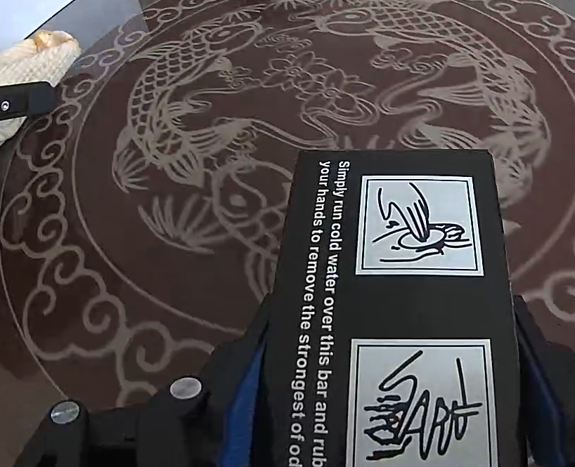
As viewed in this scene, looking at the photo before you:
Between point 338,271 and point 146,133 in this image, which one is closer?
point 338,271

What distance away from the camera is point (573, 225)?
0.129m

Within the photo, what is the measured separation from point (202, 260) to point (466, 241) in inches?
3.63

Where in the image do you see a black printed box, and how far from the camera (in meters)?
[405,329], 0.088 meters

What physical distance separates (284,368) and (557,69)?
19.4 cm

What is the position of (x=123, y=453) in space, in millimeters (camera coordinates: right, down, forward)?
(-33, 41, 71)

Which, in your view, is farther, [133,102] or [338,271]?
[133,102]

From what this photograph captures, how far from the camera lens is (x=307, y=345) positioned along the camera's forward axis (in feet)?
0.303

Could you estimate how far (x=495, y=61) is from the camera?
7.27 inches

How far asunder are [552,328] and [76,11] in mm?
419

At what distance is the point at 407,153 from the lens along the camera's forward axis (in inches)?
4.43

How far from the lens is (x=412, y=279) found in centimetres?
9.4

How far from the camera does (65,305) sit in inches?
6.04

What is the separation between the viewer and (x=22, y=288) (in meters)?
0.162

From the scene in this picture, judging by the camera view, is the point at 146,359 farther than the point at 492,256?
Yes

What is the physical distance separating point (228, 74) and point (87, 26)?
0.179 m

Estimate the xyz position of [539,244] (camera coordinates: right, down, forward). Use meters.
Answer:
(0.084, 0.005, 0.129)

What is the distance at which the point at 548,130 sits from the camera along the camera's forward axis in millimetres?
155

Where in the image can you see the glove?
(11,69)
